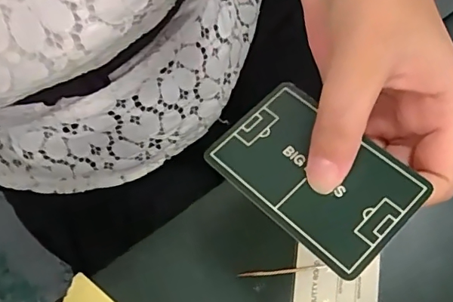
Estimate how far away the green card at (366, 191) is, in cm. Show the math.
Edge pixels: (246, 114), (393, 237)
Actual size ≈ 8.0 cm
Size in the image = √((393 - 246)² + (237 - 114)²) = 192 px
Focal length ≈ 480 px
Depth = focal length × actual size / size in the image = 480 × 8.0 / 192 = 20.0 cm
